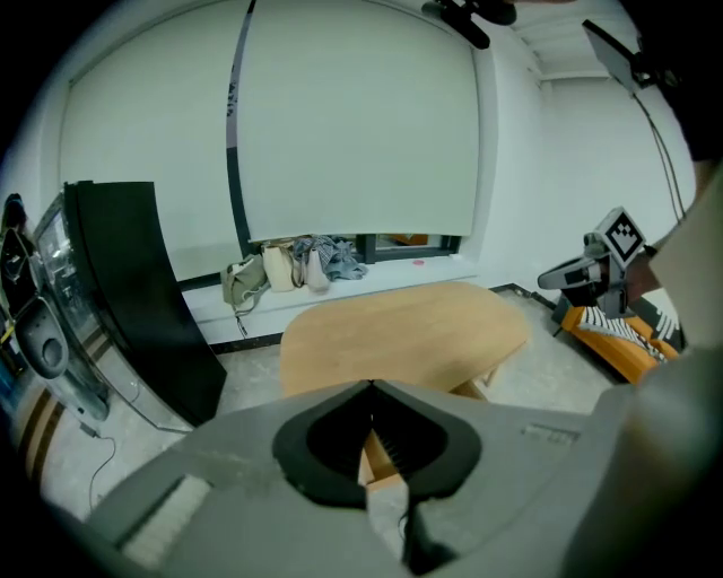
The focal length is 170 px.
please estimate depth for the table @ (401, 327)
21.5 inches.
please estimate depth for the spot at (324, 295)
37.7 inches.
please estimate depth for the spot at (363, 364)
16.5 inches.
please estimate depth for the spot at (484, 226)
46.0 inches.
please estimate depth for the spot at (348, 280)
39.9 inches.
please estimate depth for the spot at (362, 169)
35.3 inches.
